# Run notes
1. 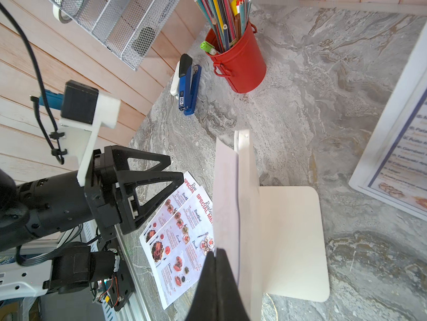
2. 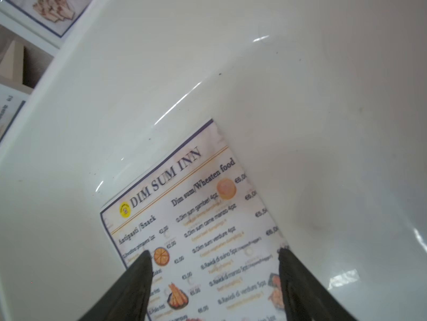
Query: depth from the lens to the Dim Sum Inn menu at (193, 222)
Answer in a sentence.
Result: Seen from the camera, the Dim Sum Inn menu at (193, 222) lies at a depth of 141 mm.
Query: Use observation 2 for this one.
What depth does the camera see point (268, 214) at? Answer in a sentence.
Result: Relative to the camera, point (268, 214) sits at a depth of 118 mm.
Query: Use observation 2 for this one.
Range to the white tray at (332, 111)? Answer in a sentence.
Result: The z-distance from the camera to the white tray at (332, 111) is 98 mm.
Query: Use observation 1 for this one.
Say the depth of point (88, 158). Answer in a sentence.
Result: The camera is separated from point (88, 158) by 183 mm.
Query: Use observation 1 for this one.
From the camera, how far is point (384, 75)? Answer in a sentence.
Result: The camera is separated from point (384, 75) by 276 mm.
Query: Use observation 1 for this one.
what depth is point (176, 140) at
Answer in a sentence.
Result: Seen from the camera, point (176, 140) lies at a depth of 504 mm.
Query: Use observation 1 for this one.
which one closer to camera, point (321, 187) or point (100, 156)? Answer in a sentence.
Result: Of point (321, 187) and point (100, 156), the shallower in depth is point (100, 156).
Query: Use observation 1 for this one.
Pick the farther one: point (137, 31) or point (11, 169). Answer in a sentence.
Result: Between point (137, 31) and point (11, 169), the greater distance from the camera belongs to point (11, 169).
